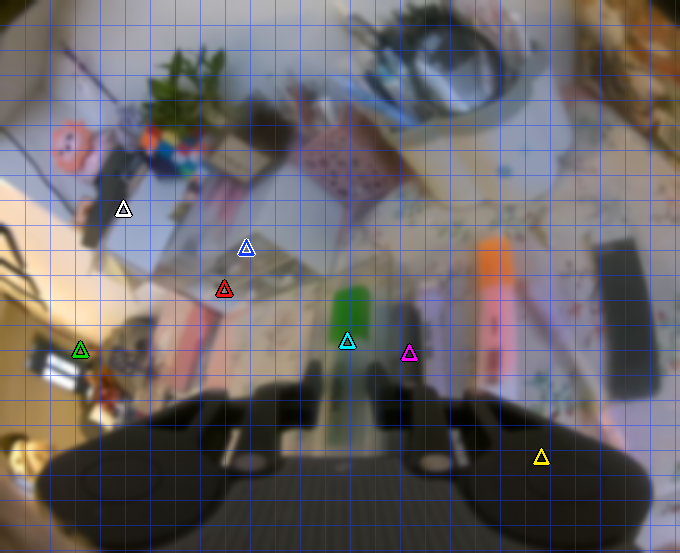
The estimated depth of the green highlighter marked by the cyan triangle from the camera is 15.1cm.
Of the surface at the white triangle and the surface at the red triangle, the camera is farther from the surface at the red triangle.
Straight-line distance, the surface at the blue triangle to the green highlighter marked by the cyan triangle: 19.0cm.
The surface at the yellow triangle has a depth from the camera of 5.2cm.
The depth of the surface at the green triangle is 290.0cm.
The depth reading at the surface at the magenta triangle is 20.5cm.
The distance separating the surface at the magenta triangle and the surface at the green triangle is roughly 431.0cm.
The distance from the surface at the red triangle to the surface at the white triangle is 16.8cm.
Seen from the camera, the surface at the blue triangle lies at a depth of 30.0cm.
